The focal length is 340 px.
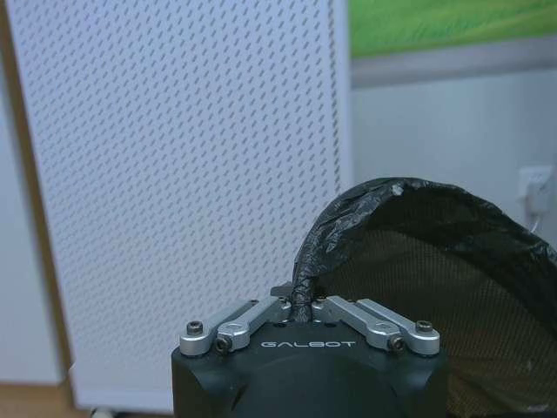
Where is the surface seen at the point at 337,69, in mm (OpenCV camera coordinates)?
(83, -208, 491)

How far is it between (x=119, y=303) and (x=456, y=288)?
56.1cm

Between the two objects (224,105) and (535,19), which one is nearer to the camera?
(224,105)

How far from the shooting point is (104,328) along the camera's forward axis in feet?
2.08

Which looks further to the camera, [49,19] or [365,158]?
[365,158]

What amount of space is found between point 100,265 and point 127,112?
0.894ft

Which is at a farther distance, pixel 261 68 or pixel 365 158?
pixel 365 158

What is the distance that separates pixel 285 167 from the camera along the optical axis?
0.52 m

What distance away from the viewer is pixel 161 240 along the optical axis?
580 millimetres

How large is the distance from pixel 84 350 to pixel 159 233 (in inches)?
11.58

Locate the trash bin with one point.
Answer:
[435,286]

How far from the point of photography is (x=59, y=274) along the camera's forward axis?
24.79 inches

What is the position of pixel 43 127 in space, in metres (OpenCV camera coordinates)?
(-0.404, -0.147, 0.580)

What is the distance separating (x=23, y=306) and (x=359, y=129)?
35.97 inches

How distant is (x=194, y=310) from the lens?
1.946 ft

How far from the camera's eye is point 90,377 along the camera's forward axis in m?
0.66

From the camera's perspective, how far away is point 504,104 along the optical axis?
92.1 cm

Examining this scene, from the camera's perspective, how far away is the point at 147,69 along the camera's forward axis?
531 millimetres
